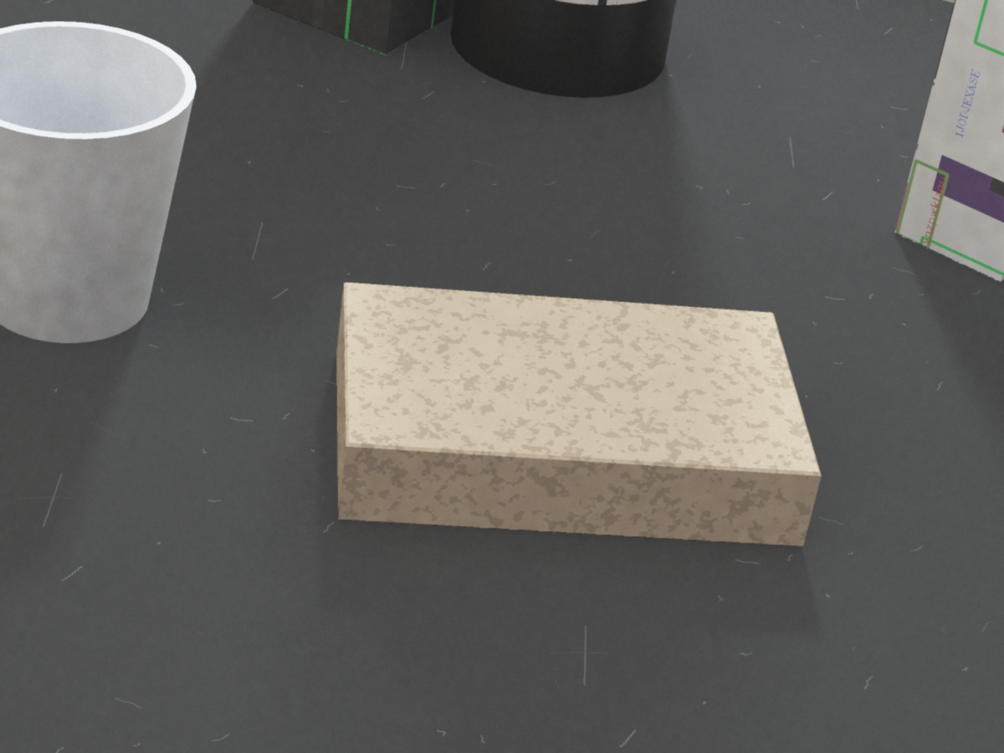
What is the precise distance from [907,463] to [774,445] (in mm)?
69

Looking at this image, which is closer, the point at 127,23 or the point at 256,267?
the point at 256,267

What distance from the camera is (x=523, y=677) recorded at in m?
0.61

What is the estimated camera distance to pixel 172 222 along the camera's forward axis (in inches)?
30.64

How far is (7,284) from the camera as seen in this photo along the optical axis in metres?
0.70

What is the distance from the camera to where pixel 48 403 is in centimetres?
68.5

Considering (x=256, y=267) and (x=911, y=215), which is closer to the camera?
(x=256, y=267)

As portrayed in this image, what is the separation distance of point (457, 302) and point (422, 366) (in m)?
0.04

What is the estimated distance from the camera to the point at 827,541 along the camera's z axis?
677 mm

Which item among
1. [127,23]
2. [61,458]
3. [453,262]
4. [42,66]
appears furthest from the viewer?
[127,23]

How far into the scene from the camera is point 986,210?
807 mm

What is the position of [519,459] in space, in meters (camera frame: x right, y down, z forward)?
(0.005, 0.024, 0.647)

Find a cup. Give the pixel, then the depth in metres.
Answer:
(84, 184), 0.671 metres

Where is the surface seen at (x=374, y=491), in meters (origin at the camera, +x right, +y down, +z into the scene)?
(-0.036, 0.033, 0.650)

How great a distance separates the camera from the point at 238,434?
684 mm

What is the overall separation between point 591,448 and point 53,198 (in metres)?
0.17

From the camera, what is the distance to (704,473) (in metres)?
0.66

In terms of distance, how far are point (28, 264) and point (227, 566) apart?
0.12 m
